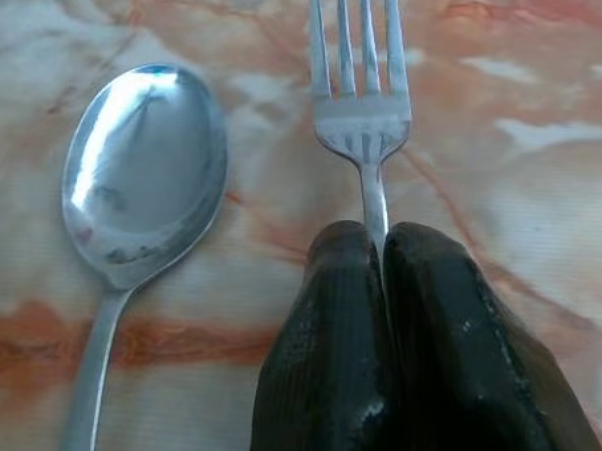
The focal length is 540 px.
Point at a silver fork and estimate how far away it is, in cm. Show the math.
Pixel: (363, 126)
Edges: (314, 112), (410, 107)
Apparent size = sqrt((410 - 314)^2 + (112 - 107)^2) = 96 px
Real size ≈ 2.6 cm
Depth = focal length * real size / apparent size = 540 * 2.6 / 96 = 14.6 cm
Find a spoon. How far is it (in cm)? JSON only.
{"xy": [145, 166], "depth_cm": 13.1}
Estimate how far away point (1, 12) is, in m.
0.204
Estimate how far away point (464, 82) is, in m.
0.167
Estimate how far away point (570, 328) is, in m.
0.117
